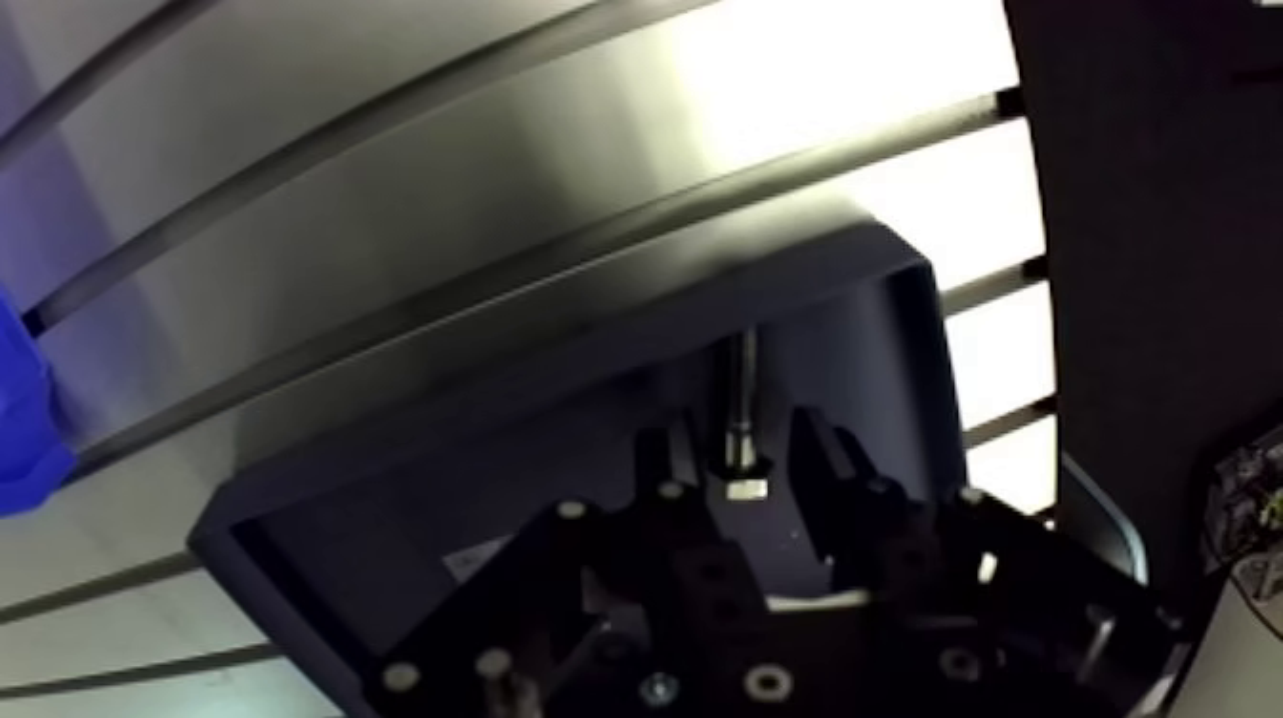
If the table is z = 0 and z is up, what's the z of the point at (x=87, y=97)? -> Approx. 0 millimetres.
